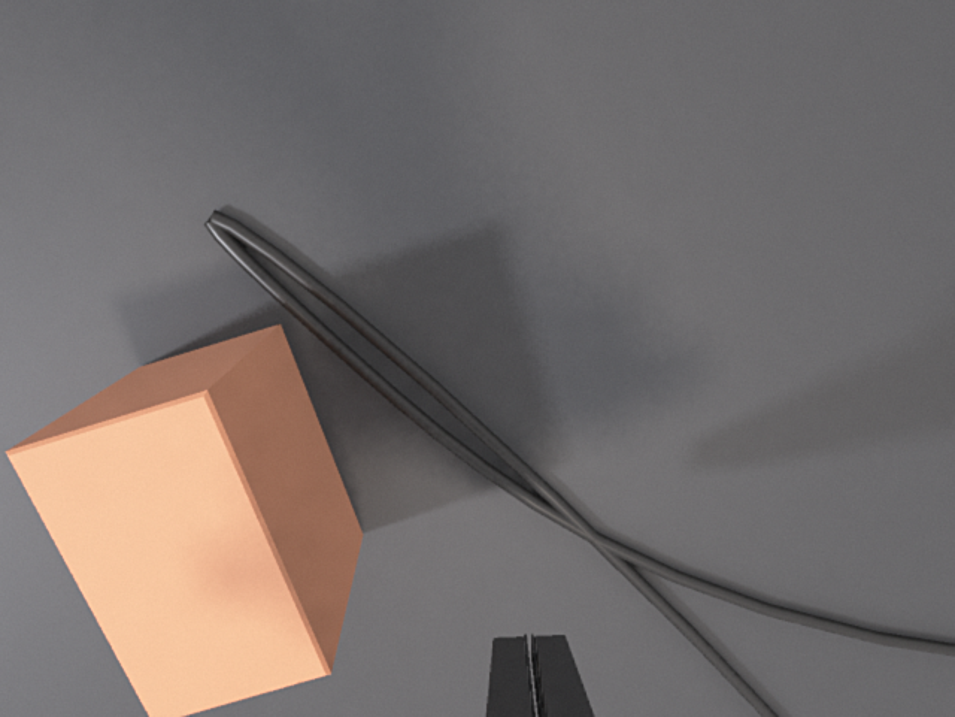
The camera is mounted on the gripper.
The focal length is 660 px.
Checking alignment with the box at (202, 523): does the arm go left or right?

Left.

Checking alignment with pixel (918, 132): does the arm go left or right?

Right.

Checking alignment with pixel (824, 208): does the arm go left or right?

Right.

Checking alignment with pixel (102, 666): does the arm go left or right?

Left.

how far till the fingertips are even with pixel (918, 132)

0.063 m.

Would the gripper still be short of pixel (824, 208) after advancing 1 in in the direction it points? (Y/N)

Y.

